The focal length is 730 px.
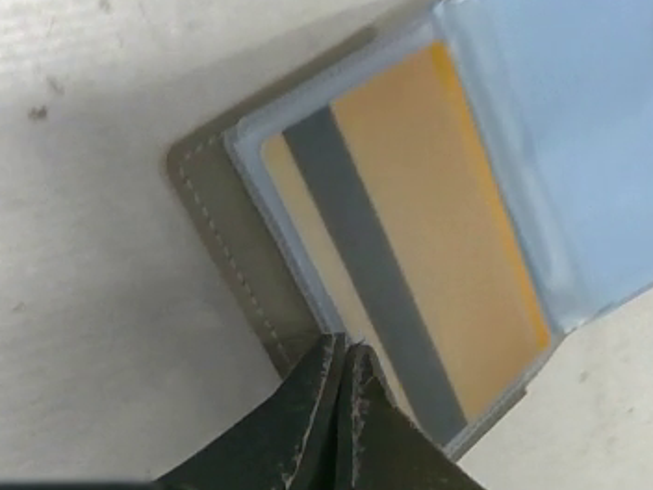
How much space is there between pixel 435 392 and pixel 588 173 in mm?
75

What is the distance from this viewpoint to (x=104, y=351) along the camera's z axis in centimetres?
16.4

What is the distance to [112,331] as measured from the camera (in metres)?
0.163

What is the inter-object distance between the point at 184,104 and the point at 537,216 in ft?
0.305

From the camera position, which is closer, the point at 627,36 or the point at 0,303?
the point at 0,303

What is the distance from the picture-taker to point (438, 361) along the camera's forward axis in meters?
0.164

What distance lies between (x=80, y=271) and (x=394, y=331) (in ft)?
0.224

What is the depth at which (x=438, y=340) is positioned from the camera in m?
0.164

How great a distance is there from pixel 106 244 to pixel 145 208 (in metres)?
0.011

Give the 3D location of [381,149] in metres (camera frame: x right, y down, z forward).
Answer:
(0.011, -0.020, 0.151)

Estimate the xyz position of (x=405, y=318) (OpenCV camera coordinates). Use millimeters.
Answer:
(17, 16, 158)

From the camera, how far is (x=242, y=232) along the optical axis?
16.8 cm

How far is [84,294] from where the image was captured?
0.524 feet

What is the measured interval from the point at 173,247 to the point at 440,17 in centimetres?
8.2

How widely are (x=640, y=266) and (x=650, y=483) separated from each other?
8.4cm

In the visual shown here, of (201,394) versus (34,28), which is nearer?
(34,28)

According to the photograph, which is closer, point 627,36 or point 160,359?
point 160,359

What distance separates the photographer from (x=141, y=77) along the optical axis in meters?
0.156

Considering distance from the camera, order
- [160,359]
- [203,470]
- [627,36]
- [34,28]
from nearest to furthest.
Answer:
[203,470] → [34,28] → [160,359] → [627,36]

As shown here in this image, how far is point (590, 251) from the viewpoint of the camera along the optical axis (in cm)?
19.4

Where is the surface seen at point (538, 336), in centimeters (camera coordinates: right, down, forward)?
(5.4, 2.3, 18.3)

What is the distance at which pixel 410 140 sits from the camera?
0.156 metres

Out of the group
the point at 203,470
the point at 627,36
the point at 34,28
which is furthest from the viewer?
the point at 627,36
